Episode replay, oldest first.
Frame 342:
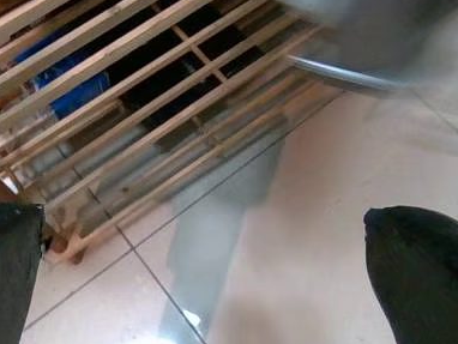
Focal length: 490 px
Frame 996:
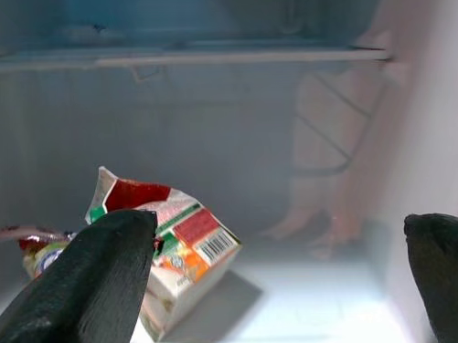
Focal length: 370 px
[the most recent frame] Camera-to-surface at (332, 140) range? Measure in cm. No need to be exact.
38 centimetres.
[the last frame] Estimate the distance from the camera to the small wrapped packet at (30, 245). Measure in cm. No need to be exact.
31 centimetres.
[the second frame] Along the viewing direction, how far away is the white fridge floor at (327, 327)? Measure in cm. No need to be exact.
26 centimetres.
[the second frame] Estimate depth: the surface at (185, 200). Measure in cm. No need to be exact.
28 centimetres.
